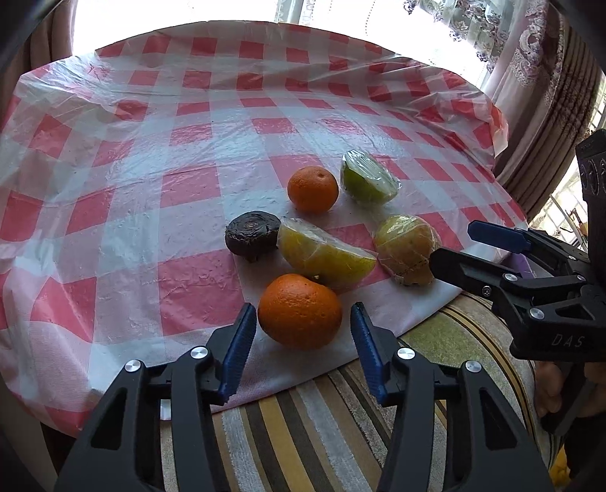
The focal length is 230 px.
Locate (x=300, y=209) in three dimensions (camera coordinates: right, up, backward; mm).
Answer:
(-3, 34, -193)

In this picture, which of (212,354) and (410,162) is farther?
(410,162)

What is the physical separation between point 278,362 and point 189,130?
0.971 feet

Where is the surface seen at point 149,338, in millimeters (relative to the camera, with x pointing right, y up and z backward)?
(-95, -53, -112)

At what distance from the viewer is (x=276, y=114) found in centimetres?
31.3

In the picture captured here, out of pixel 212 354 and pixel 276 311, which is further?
pixel 276 311

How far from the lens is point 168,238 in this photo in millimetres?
155

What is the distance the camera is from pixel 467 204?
0.272 metres

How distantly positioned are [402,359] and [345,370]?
6.5cm

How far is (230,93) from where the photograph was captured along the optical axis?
36.0 cm

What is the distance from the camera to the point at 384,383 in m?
0.065

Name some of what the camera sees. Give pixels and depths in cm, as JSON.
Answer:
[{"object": "orange", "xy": [299, 310], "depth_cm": 10.1}, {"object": "checked tablecloth", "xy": [151, 189], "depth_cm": 18.1}, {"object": "dark purple fruit", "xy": [252, 235], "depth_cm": 13.9}]

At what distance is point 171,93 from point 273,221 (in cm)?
37.8

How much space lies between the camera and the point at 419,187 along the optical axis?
0.262 meters

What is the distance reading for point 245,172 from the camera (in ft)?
0.702

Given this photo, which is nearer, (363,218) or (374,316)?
(374,316)

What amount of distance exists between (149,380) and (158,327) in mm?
66

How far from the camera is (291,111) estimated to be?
0.333 metres
